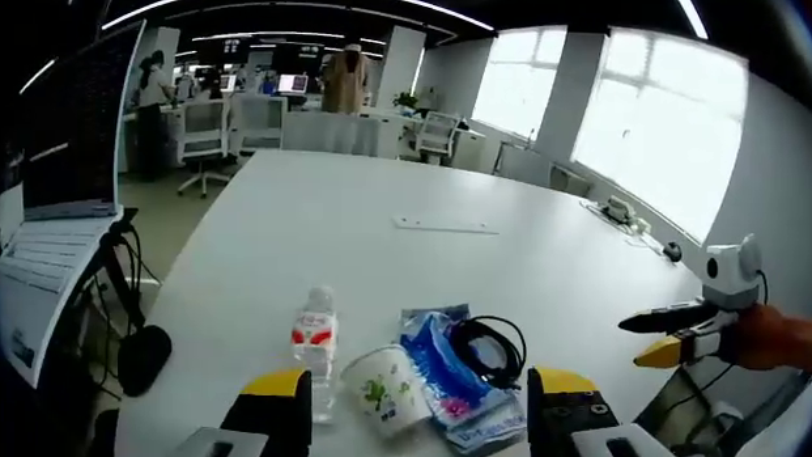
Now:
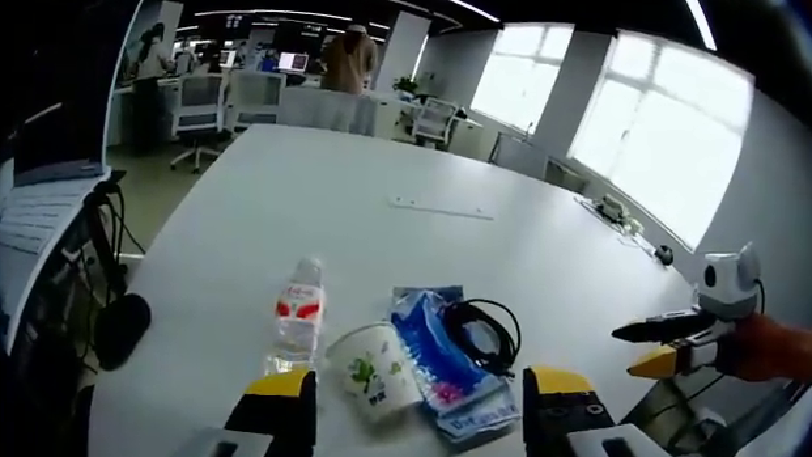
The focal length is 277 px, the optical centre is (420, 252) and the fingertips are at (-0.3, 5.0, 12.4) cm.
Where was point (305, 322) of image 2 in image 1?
[319, 348]
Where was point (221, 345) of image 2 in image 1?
[240, 371]
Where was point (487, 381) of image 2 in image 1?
[492, 395]
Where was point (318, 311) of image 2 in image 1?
[331, 337]
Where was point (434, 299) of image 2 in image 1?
[441, 319]
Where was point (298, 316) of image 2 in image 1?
[312, 342]
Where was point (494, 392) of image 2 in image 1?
[501, 404]
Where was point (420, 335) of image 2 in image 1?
[428, 354]
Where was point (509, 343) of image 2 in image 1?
[515, 357]
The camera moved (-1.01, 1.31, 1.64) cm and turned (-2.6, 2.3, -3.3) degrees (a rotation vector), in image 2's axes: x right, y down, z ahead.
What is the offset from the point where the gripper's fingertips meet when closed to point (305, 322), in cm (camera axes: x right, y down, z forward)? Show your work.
Match in image 1: (319, 348)
Lens distortion: small
Without the rotation = (319, 348) rotated by (2.6, -2.3, 3.3) degrees = (303, 329)
Parallax in y = 329 - 322 = 7 px, too small to triangulate
Depth ≈ 23.0 cm
Right of the camera ≈ -10.5 cm
Down from the camera ≈ 6.4 cm
Offset = (right, down, depth) - fingertips = (-10.5, 6.4, 23.0) - (-0.3, 5.0, 12.4) = (-10.2, 1.4, 10.6) cm
Between the fingers? no
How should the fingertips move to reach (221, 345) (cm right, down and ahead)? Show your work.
Match in image 1: (240, 371)
Lens distortion: too large to triangulate
Depth ≈ 22.3 cm
Right of the camera ≈ -20.9 cm
Down from the camera ≈ 9.7 cm
Offset = (right, down, depth) - fingertips = (-20.9, 9.7, 22.3) - (-0.3, 5.0, 12.4) = (-20.6, 4.7, 9.9) cm
Between the fingers? no
